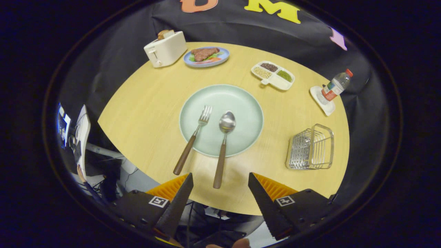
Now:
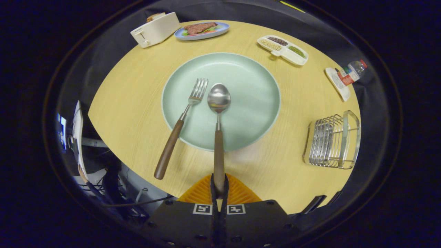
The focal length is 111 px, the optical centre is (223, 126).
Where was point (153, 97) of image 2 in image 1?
[169, 116]
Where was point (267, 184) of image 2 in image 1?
hidden
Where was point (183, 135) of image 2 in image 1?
[195, 145]
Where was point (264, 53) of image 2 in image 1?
[256, 82]
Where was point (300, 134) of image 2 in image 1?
[282, 146]
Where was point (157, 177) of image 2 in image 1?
[176, 173]
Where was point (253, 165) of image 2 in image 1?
[244, 168]
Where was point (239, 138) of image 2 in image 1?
[234, 149]
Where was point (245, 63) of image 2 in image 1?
[240, 94]
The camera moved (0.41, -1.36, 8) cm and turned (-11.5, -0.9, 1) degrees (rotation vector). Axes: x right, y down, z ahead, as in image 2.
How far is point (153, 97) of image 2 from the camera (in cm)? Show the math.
In image 1: (169, 116)
Lens distortion: too large to triangulate
Depth: about 19.9 cm
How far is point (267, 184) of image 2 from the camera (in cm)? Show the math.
In image 1: hidden, so can't triangulate
Depth: about 16.7 cm
